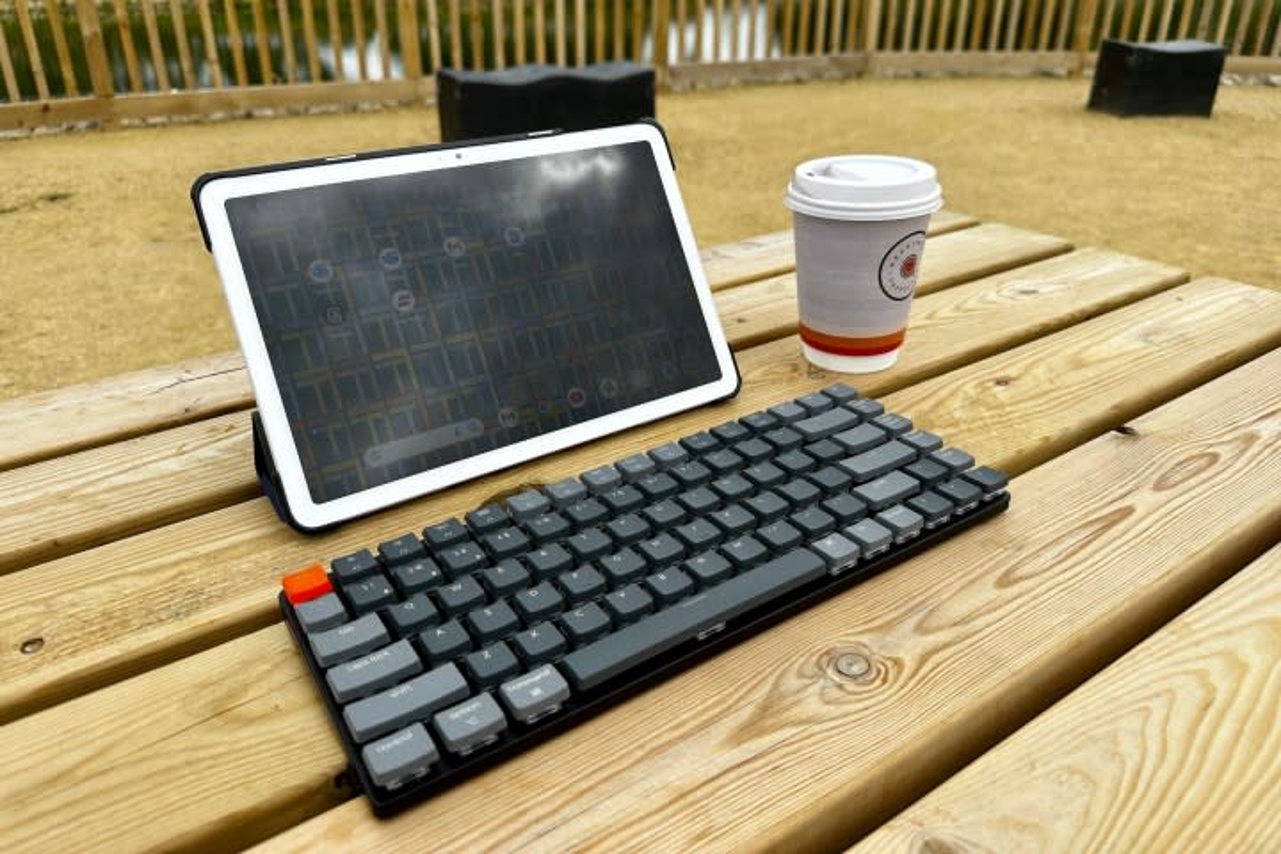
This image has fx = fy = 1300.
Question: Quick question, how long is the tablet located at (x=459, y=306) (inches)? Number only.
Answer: 8.6

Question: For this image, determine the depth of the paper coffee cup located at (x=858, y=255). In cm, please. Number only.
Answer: 68.0

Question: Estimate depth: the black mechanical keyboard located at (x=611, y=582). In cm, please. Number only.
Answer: 49.6

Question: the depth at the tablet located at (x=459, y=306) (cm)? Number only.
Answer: 60.7

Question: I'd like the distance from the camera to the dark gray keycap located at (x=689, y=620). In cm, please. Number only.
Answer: 48.0

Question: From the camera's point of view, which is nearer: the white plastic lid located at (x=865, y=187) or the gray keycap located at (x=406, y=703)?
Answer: gray keycap

